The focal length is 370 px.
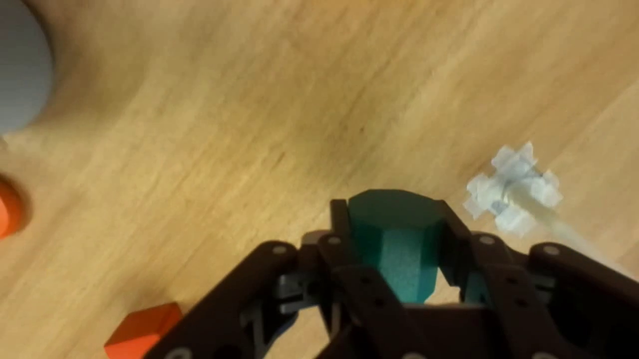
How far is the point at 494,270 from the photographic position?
0.101 m

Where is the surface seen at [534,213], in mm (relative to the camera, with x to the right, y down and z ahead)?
(109, 16, 187)

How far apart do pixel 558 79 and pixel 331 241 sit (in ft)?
0.503

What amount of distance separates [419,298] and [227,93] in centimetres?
13.4

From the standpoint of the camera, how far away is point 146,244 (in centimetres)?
21.1

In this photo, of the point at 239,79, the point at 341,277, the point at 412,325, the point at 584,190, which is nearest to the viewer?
the point at 412,325

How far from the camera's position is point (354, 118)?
0.193 meters

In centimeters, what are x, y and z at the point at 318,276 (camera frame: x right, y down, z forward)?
(-0.1, 3.1, 11.9)

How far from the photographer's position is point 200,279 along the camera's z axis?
0.219 meters

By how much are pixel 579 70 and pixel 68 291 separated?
12.24 inches

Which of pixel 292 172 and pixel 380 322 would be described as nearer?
pixel 380 322

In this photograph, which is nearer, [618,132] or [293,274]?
[293,274]

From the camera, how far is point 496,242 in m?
0.126

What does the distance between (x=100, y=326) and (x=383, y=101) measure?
217mm

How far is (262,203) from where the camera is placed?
8.09 inches

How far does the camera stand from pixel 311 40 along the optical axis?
0.182 meters

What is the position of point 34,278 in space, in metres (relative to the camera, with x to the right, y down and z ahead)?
(-0.169, 0.057, 0.216)

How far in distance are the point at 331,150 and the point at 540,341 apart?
5.46 inches

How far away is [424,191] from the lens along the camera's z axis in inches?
8.09

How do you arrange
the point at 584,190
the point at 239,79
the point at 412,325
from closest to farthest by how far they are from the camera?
the point at 412,325, the point at 239,79, the point at 584,190

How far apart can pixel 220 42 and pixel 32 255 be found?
165 millimetres

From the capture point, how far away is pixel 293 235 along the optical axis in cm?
21.2
